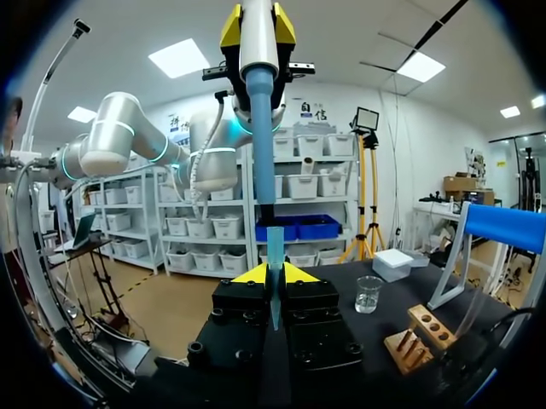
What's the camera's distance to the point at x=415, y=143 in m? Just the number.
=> 2.21
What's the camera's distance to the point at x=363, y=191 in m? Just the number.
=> 1.65
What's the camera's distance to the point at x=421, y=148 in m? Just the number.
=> 2.21
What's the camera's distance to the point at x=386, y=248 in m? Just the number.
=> 2.29
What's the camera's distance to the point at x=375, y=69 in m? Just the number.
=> 1.68
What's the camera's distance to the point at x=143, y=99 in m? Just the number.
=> 1.98
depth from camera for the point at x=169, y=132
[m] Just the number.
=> 2.35
